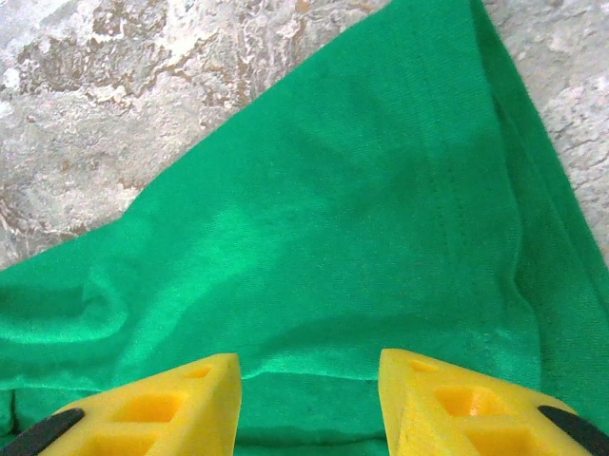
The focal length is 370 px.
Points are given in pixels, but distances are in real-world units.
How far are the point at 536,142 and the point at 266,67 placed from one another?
0.096 meters

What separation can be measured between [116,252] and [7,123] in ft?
0.432

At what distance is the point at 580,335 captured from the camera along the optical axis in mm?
106

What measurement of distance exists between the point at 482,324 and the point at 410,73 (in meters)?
0.074

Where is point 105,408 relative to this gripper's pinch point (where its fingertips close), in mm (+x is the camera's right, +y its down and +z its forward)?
(-37, -3, -28)

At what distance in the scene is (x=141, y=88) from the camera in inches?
6.78

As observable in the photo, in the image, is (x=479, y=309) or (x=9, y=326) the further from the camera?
(x=9, y=326)

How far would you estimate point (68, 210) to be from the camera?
0.214 metres

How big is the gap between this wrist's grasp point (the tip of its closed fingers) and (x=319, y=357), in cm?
3.8

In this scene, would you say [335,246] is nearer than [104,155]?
Yes

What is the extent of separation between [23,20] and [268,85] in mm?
164

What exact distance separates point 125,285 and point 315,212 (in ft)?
0.355

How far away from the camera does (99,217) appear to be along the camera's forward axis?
0.203 m

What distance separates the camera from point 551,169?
104mm

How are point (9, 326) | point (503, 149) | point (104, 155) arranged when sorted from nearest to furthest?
point (503, 149) → point (104, 155) → point (9, 326)

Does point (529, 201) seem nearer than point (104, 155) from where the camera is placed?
Yes

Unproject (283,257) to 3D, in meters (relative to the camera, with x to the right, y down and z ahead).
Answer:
(-0.009, 0.011, 0.140)

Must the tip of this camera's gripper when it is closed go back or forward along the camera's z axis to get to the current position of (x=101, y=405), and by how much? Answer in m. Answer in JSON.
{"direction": "back", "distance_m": 0.027}

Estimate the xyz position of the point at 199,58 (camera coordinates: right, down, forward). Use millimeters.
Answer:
(-45, -71, 155)

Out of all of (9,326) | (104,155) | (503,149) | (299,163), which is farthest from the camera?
(9,326)

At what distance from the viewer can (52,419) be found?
62 mm

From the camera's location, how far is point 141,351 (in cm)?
18.1

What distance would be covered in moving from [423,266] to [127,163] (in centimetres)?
15.0

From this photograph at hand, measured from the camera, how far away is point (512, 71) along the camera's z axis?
104 mm

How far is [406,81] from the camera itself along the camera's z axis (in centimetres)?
10.4

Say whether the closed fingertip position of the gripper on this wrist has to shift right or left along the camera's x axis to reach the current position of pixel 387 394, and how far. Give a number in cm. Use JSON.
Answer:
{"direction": "right", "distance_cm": 1.8}

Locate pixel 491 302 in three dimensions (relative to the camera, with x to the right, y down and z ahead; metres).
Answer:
(0.054, 0.021, 0.107)
